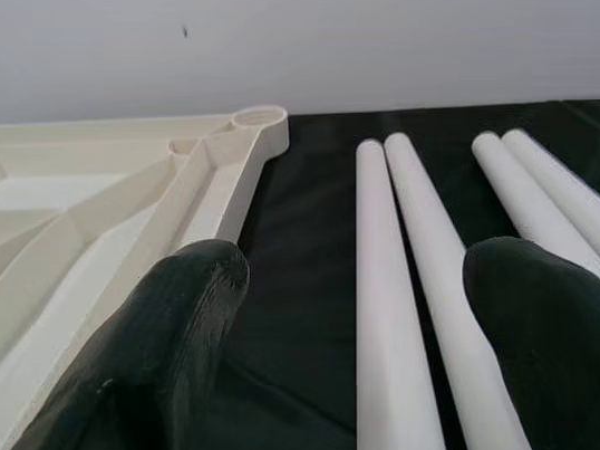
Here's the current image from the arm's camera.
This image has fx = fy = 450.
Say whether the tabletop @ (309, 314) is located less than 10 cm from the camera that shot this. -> no
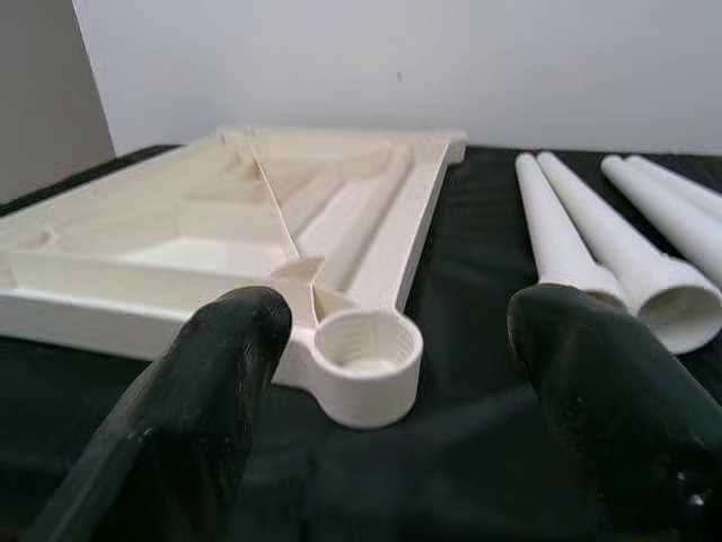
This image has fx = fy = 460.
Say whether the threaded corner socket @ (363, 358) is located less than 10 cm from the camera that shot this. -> no
